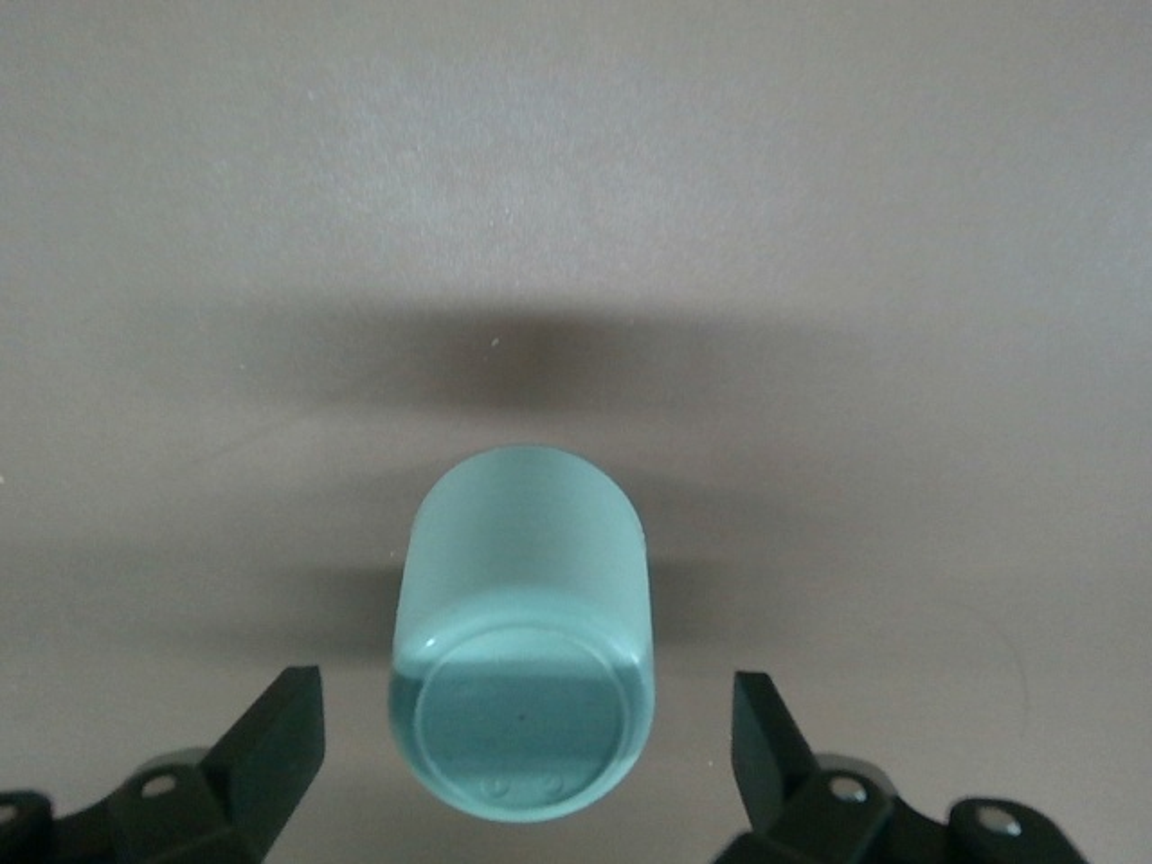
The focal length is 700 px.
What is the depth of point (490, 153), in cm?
19.3
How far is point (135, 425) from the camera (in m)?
0.203
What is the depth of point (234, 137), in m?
0.188
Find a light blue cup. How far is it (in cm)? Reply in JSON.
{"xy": [522, 701], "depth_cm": 14.1}
